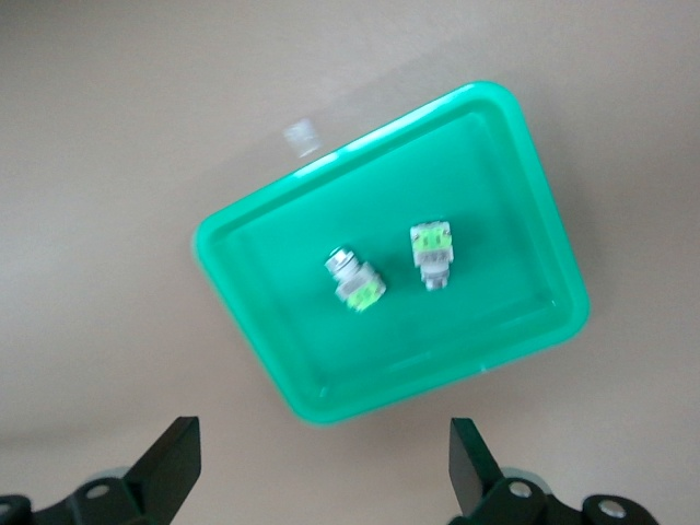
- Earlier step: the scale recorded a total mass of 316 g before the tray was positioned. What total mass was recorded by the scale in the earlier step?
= The scale recorded a total mass of 316 g.
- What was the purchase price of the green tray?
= The photo does not show what the tray cost, so its price cannot be determined.
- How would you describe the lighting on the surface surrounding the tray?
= The lighting is soft and somewhat uneven, with gentle shadows across the pale surface.
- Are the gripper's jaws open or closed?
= Open, spread apart
- What distance is there between the spot at pixel x=404, y=42 and the green tray at x=514, y=153? Use m.
= 0.137
- distance from the spot at pixel x=55, y=293 to the spot at pixel x=22, y=307? Use m.
= 0.053
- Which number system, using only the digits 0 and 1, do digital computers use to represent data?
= The binary system
